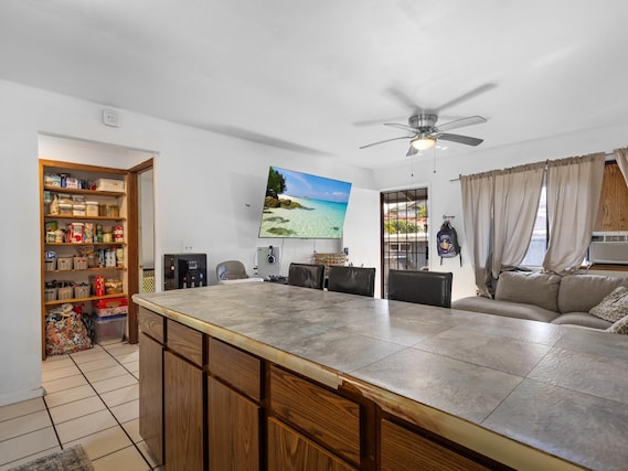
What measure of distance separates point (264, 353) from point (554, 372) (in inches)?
31.7

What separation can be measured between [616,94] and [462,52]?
5.72 ft

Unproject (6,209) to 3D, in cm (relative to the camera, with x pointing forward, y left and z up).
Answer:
(261, 233, 20)

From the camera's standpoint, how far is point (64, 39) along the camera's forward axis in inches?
82.0

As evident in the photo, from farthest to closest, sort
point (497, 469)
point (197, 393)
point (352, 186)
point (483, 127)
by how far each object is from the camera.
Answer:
point (352, 186) > point (483, 127) > point (197, 393) > point (497, 469)

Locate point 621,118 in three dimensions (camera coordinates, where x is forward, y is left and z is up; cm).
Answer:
(330, -319, 121)

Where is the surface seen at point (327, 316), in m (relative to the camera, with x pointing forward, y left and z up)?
(1.47, -0.06, -0.36)

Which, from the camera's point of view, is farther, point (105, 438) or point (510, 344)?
point (105, 438)

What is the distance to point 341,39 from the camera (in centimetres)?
202

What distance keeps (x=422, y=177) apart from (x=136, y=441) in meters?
4.76

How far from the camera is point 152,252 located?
4.60 m

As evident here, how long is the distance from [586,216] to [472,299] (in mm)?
1551

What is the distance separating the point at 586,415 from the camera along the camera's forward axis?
604 millimetres

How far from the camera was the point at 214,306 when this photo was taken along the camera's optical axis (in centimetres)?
174

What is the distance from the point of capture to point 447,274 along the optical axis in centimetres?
181

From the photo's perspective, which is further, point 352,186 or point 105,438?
point 352,186

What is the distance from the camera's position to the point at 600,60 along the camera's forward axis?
7.27 ft

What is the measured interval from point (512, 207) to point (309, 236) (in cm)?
269

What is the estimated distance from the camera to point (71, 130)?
288 centimetres

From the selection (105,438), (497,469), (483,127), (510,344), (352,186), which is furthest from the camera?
(352,186)

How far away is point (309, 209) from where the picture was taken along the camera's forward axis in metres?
4.43

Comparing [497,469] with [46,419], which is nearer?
[497,469]

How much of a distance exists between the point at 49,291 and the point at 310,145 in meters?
3.40
